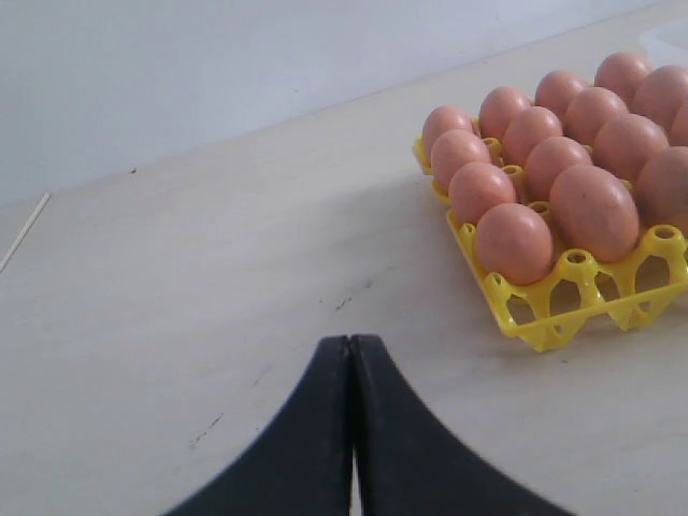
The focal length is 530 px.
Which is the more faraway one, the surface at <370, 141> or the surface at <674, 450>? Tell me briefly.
The surface at <370, 141> is further.
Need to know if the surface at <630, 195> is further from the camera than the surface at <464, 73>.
no
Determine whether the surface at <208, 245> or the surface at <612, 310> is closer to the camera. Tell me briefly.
Going with the surface at <612, 310>.
